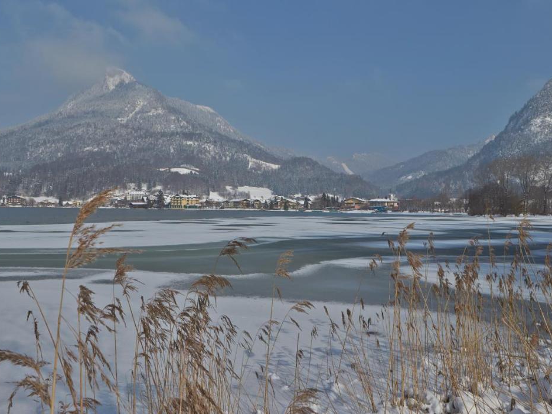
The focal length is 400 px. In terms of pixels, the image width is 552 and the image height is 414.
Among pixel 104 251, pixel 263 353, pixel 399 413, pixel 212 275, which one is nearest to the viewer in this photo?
pixel 104 251

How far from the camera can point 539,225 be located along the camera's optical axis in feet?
148

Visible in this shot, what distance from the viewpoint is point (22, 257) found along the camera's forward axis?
52.2 feet

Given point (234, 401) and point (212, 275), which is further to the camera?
point (234, 401)

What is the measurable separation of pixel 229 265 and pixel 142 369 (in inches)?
395

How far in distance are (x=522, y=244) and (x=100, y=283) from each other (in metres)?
10.0

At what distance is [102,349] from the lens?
531 cm

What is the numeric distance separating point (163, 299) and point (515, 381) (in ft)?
11.2

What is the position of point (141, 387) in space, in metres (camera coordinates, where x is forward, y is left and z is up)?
(4.09, 1.41, -1.89)

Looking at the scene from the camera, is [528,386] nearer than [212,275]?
No

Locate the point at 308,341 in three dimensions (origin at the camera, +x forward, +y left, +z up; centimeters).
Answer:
(597, -48, -203)

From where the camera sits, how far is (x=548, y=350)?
522 cm

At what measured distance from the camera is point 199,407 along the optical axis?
94.4 inches

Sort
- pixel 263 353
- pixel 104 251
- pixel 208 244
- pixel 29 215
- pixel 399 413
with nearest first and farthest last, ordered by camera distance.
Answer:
pixel 104 251 < pixel 399 413 < pixel 263 353 < pixel 208 244 < pixel 29 215

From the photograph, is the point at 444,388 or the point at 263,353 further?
the point at 263,353

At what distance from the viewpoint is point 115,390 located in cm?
250

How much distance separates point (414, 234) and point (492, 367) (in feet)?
93.5

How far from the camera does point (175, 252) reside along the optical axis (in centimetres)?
1816

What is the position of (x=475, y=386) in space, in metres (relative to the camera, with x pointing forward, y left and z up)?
(3.53, -1.75, -1.58)

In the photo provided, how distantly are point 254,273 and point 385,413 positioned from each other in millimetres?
9648

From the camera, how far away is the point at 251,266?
14316 mm

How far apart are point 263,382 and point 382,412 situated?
1334mm

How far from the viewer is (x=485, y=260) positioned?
53.2 ft
